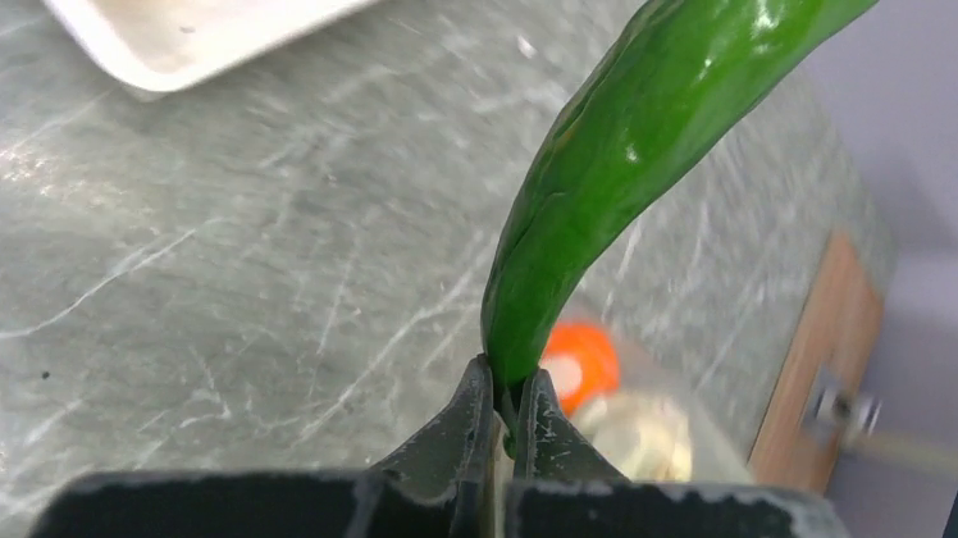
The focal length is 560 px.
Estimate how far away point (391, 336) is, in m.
0.37
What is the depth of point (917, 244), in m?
0.89
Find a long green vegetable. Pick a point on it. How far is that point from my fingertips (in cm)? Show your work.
Where the fingertips would meet: pixel (517, 376), depth ≈ 14.9 cm
Long green vegetable: pixel (702, 54), depth ≈ 9.4 cm
Ahead = object depth - fingertip depth = 9.4 - 14.9 = -5.5 cm
Right of the fingertips ≈ 3.4 cm
Down from the fingertips ≈ -6.1 cm
Distance = sqrt(ahead^2 + right^2 + down^2) = sqrt((-5.5)^2 + 3.4^2 + (-6.1)^2) = 8.9 cm
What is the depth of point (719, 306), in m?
0.61
